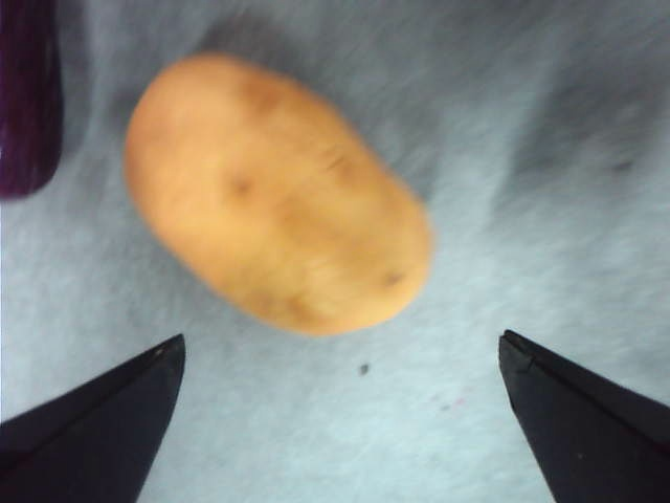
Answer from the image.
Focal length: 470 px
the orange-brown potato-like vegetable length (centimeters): 9
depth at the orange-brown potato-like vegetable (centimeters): 12
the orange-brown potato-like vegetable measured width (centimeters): 6
